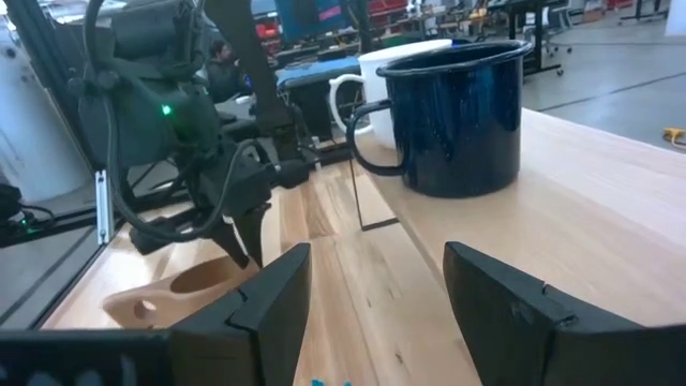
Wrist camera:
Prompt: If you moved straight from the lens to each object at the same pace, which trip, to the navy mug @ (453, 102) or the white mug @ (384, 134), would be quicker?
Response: The navy mug.

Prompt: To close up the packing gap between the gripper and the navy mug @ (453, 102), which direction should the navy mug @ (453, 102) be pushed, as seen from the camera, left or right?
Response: Left.

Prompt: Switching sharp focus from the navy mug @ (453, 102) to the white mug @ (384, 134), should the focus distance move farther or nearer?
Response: Farther.

